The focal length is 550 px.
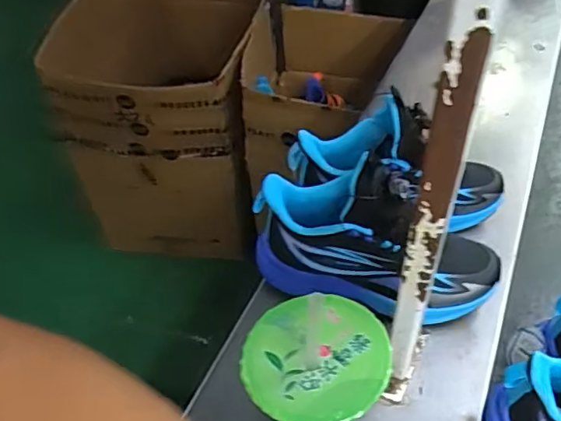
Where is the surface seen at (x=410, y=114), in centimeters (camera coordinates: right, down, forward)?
(12.4, -9.0, 51.1)

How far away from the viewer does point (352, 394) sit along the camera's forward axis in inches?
13.01

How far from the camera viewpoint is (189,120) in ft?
3.76

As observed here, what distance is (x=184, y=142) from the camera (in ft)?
3.92

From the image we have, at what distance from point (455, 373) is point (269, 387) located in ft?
0.68

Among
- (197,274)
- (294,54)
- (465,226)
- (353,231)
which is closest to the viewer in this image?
(353,231)

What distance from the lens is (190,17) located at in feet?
5.79

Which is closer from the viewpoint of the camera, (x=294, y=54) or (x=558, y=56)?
(x=558, y=56)

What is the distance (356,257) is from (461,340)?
135 millimetres

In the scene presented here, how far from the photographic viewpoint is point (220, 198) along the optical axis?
1324 mm

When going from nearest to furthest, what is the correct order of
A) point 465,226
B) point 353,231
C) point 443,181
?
1. point 443,181
2. point 353,231
3. point 465,226

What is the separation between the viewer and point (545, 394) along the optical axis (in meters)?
0.37

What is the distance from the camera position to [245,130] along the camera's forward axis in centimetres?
115.1

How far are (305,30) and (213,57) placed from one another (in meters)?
0.61

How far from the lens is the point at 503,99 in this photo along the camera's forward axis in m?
0.78

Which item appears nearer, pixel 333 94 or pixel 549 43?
pixel 549 43

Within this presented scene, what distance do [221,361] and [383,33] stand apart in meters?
0.97

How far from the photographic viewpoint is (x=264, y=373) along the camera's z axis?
0.35 meters

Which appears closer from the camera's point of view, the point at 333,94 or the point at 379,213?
the point at 379,213

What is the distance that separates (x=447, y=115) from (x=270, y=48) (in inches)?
46.60

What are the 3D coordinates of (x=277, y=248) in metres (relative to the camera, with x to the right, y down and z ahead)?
(-0.001, 0.036, 0.515)

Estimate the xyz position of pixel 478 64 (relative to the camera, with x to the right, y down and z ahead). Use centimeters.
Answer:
(8.9, -6.6, 23.9)

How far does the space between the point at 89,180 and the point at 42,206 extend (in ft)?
2.27
